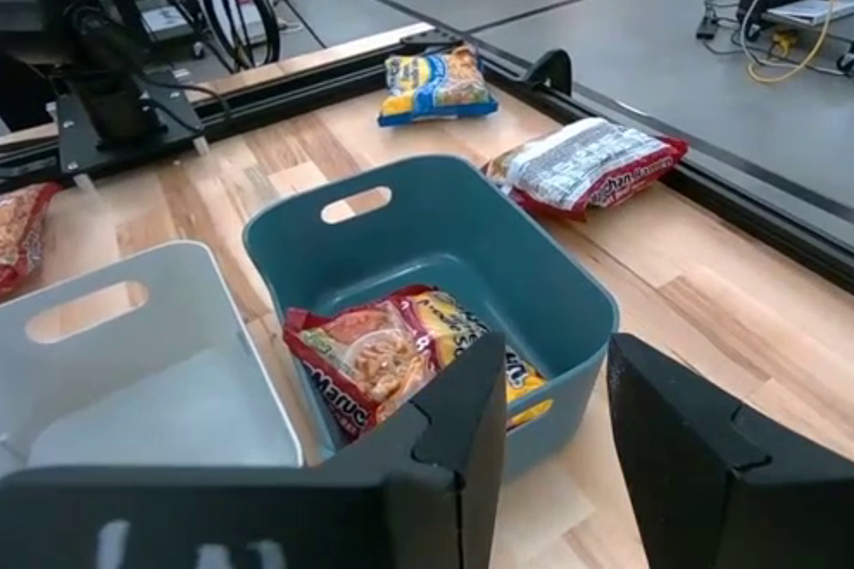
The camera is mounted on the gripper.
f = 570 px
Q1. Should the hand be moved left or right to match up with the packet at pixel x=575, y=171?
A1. right

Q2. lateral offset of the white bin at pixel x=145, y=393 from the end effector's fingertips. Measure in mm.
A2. left: 231 mm

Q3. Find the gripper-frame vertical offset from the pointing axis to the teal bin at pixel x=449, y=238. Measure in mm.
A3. down: 72 mm

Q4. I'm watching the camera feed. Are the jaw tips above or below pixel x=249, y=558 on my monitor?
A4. above

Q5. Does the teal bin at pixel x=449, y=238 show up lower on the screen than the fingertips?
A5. no

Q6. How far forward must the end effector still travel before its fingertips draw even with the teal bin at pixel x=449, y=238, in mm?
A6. 298 mm

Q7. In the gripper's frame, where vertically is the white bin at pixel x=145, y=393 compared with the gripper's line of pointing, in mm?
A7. down: 138 mm

